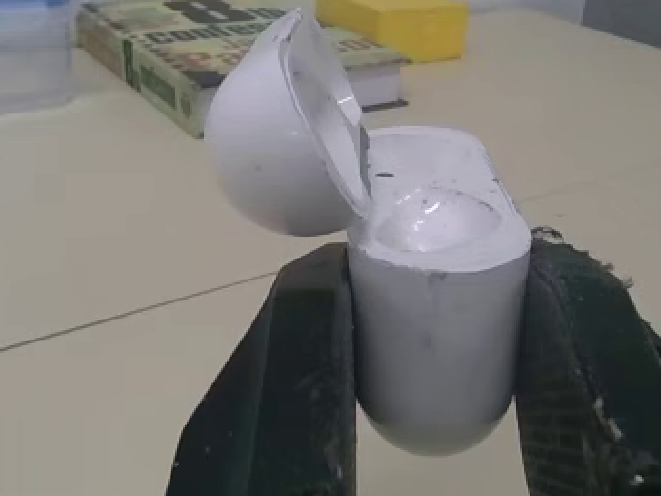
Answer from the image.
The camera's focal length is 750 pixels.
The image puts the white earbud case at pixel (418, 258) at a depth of 7.7 centimeters.
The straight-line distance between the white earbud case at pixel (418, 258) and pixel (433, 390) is 1.5 centimeters.
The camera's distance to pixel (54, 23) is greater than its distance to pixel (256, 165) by 38.1 centimeters.
